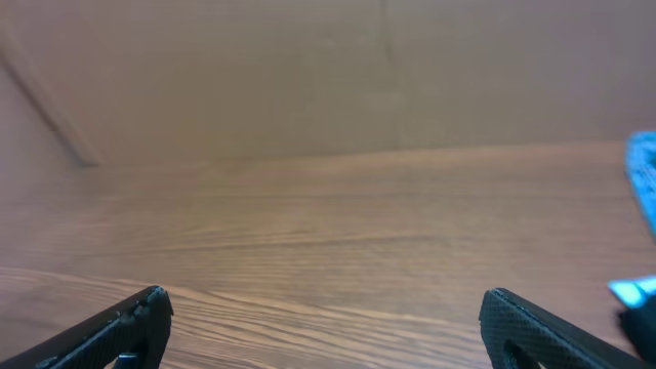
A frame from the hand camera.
Determine whether the spot at pixel x=500, y=22 is positioned at a distance of less than 30 cm from the camera.
no
Which sits in front relative to the camera, the spot at pixel x=366, y=201 or the spot at pixel x=309, y=351?
spot at pixel x=309, y=351
Depth ordering question: the spot at pixel x=78, y=269 in front of the spot at pixel x=626, y=202 relative to the camera?
no
depth of the spot at pixel x=149, y=220
I need it in cm. Just the number.
57.3
